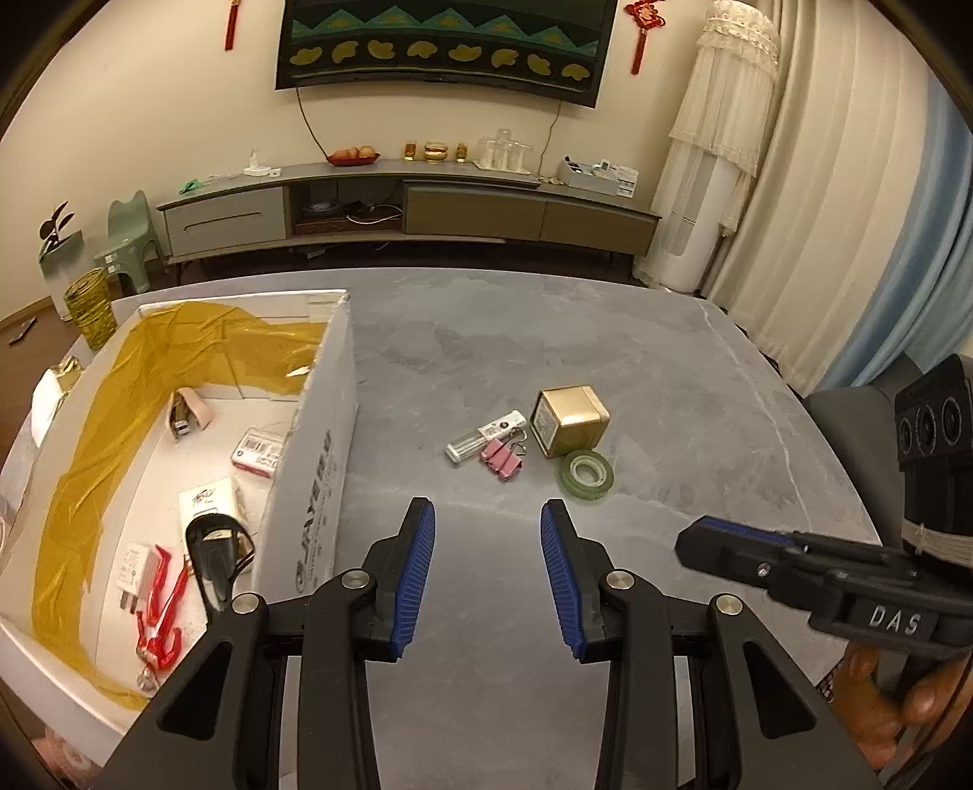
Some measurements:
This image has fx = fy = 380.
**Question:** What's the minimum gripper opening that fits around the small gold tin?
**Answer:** 0.070 m

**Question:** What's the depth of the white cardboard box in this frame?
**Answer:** 0.156 m

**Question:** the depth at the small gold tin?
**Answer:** 0.307 m

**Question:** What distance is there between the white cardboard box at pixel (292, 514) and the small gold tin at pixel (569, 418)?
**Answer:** 0.225 m

